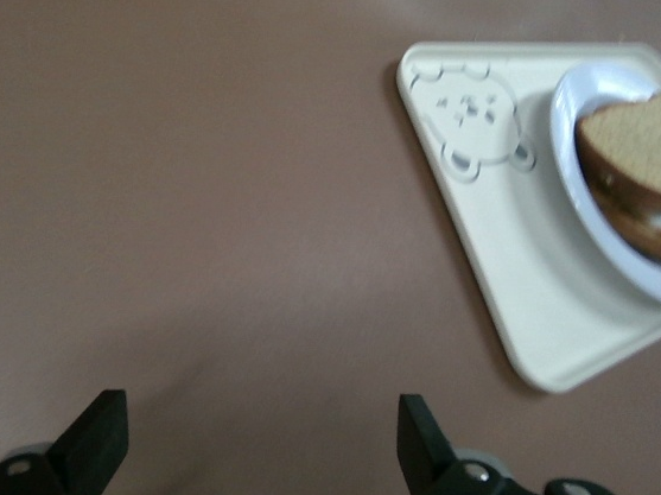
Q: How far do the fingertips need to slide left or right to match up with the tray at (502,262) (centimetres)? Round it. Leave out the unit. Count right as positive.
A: 16
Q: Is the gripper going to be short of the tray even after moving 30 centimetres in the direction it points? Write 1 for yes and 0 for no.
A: 0
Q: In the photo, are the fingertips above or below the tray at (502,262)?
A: below
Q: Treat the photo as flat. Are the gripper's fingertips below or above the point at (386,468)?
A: above
